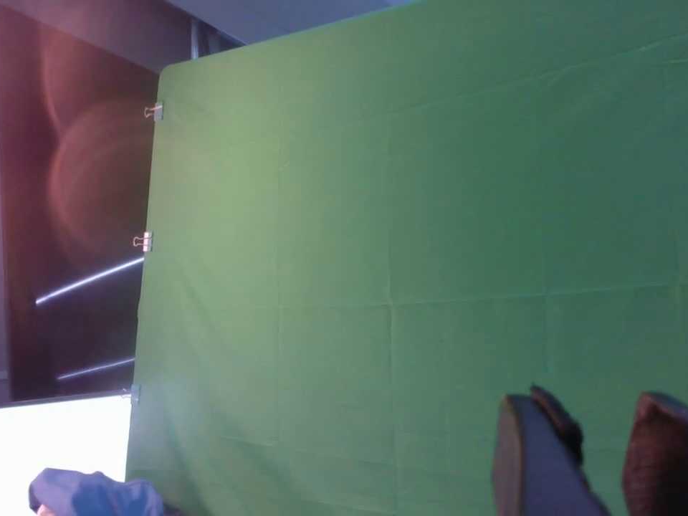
The segment joining the surface at 532,330 and the surface at 466,59 has a length of 31.7 cm.
Going straight from the surface at 218,214 to the surface at 474,187 covers 38.1 cm.
The camera sees the surface at 474,187 at a depth of 73.2 cm.
